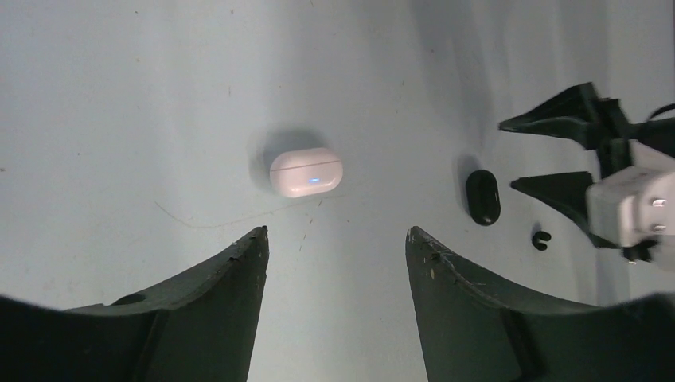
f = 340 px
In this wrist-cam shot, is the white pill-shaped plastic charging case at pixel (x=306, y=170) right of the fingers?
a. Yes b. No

b

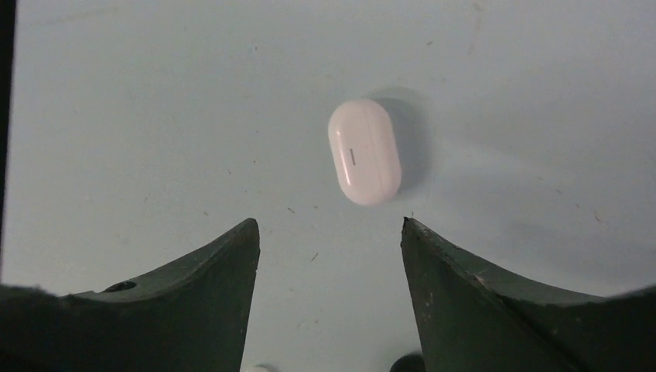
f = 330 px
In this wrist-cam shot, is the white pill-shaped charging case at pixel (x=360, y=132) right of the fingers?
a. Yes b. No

a

